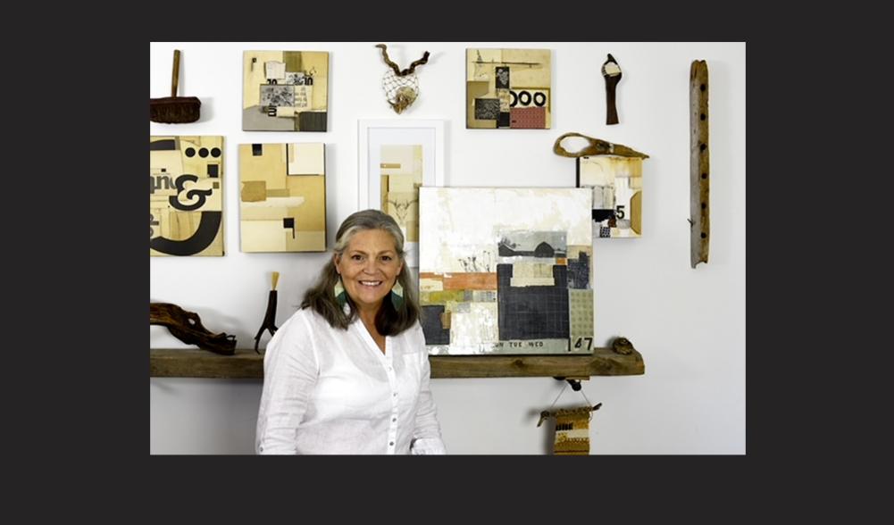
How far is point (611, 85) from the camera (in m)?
2.723
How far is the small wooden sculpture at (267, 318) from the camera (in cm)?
262.9
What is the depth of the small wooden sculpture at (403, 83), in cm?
270.1
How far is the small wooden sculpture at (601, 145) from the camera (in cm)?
271.1
